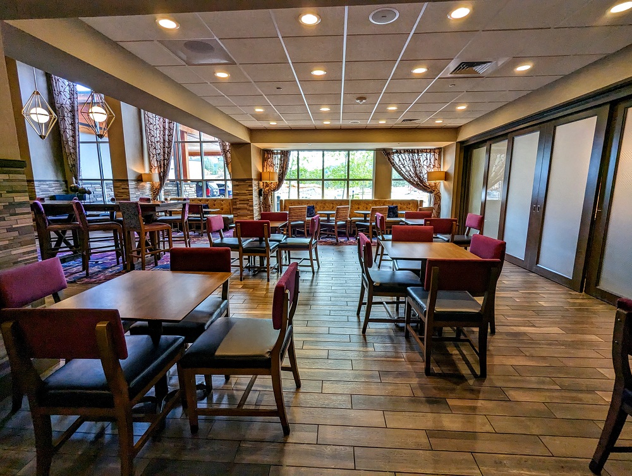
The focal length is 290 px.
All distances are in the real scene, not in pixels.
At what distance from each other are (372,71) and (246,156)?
15.8ft

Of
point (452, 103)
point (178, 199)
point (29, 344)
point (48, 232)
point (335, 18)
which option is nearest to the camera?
point (29, 344)

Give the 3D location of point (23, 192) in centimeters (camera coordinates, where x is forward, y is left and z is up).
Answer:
(202, 207, 32)

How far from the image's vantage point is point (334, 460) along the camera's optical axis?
1427 millimetres

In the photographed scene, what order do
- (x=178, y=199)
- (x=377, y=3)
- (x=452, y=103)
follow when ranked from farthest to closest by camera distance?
1. (x=178, y=199)
2. (x=452, y=103)
3. (x=377, y=3)

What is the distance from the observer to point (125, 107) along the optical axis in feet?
28.8

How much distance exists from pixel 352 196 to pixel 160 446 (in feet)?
28.9

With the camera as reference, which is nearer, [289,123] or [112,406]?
[112,406]

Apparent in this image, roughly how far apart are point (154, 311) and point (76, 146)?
33.7 feet

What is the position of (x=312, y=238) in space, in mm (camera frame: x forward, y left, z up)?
(4430, 54, -15)

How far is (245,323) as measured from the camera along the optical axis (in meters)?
1.79

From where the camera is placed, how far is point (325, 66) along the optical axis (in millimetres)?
3518

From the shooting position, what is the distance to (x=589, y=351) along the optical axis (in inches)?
94.0

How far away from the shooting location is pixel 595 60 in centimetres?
327

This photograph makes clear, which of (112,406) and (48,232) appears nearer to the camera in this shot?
(112,406)

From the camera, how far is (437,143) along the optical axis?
24.8 ft

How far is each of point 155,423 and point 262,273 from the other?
10.3 ft

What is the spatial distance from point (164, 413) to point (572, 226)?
16.4 feet

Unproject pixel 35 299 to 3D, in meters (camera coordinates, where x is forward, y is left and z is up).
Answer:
(1.70, 1.67, -0.36)

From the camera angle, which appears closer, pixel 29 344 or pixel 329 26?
pixel 29 344

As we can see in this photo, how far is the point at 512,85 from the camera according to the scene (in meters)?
4.11

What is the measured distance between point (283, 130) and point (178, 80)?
3.62 meters

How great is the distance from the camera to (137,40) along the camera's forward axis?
2.89m
